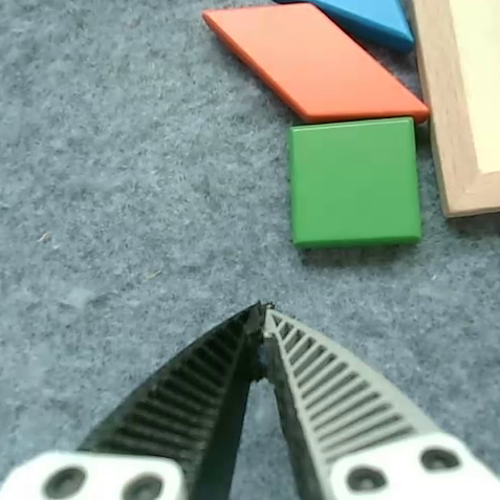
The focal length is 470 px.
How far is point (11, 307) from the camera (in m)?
0.15
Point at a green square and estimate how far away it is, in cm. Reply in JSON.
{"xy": [354, 175], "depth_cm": 13.0}
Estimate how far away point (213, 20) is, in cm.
14.2
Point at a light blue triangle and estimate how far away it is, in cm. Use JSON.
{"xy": [375, 18], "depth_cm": 13.5}
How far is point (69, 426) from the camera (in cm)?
14.4
